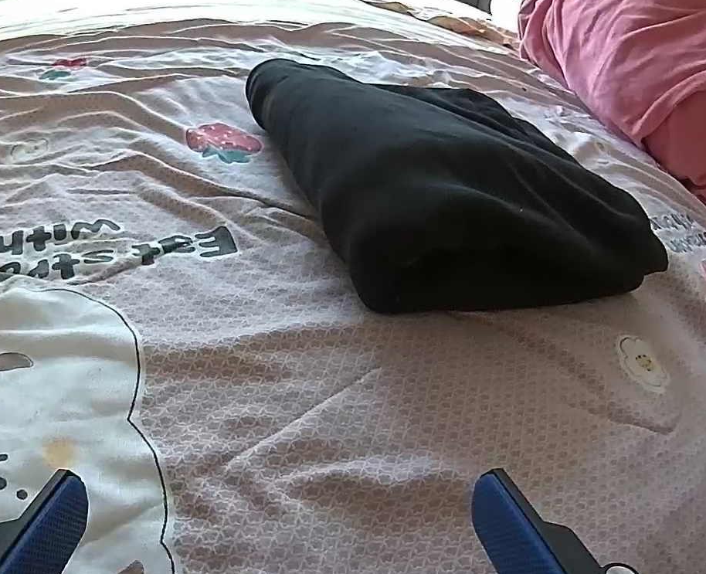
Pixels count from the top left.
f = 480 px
- point (64,79) depth (from camera): 15.6 inches
- nearer to lens (point (409,117) / point (440,55)): point (409,117)
- viewer distance to point (570,109): 25.6 inches
- point (485,525) or point (394,55) farther away: point (394,55)
- depth at point (1,172): 10.0 inches
